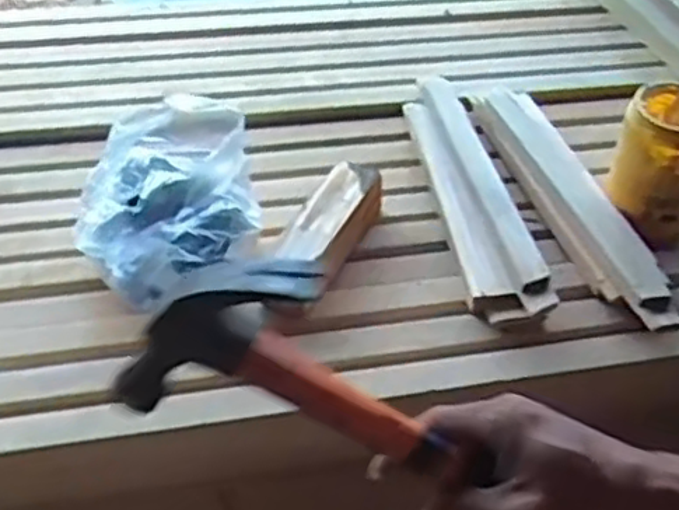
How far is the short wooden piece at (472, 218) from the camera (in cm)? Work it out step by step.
Edge pixels: (436, 77), (522, 324)
Real size ~ 28.3 cm
Size in pixels = sqrt((522 - 436)**2 + (324 - 77)**2) = 262 px
Focal length ~ 840 px
Distance from the camera = focal length * real size / size in pixels = 840 * 28.3 / 262 = 90.7 cm
